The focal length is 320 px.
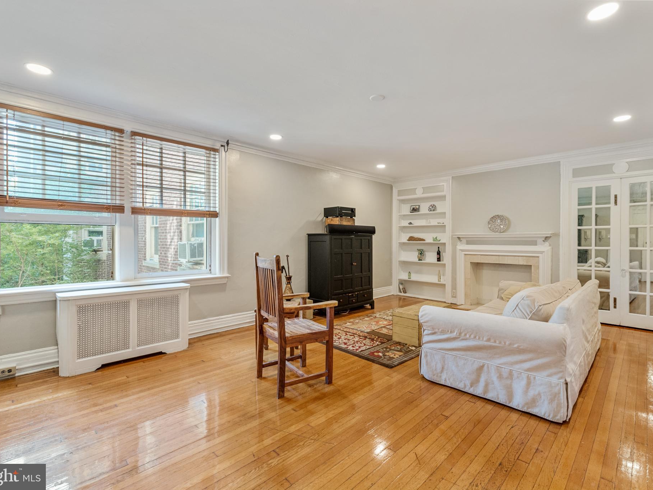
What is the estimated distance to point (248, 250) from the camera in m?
4.56

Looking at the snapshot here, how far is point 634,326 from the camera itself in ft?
14.2

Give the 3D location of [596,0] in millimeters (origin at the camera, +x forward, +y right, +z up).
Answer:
(1742, 1492, 1344)

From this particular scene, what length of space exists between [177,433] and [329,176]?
443 cm

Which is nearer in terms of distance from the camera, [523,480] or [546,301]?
[523,480]

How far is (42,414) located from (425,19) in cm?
363

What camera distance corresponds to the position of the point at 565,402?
2093mm

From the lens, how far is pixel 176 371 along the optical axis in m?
3.00

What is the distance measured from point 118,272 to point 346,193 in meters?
3.78

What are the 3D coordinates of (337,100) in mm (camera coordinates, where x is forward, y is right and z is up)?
(3062, 110, 1378)

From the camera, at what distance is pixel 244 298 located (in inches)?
178

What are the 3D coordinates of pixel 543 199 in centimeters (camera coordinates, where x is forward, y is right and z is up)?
(496, 340, 72)

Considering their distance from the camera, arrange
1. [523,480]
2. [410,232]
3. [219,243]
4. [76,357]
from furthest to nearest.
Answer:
[410,232] → [219,243] → [76,357] → [523,480]

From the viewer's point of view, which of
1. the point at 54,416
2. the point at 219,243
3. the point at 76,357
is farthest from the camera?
the point at 219,243

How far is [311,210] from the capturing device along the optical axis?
17.6ft

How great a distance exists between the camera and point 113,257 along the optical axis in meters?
3.53

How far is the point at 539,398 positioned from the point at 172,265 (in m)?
3.88

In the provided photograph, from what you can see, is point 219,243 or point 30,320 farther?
point 219,243

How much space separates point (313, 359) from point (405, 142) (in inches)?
118

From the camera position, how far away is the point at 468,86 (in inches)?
108

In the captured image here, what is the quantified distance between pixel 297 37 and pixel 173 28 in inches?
30.8

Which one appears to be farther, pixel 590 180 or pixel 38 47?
pixel 590 180

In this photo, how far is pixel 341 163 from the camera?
559 cm
